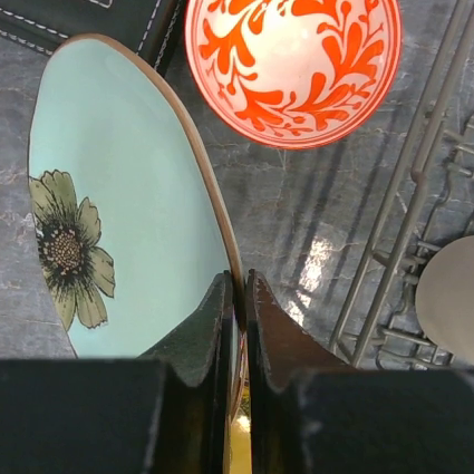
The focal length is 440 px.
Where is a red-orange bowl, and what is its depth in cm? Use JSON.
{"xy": [292, 38], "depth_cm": 26.8}
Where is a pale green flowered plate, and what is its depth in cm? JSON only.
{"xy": [136, 239], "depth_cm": 19.5}
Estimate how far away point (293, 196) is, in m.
0.30
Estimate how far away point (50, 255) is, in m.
0.24
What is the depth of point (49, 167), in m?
0.21
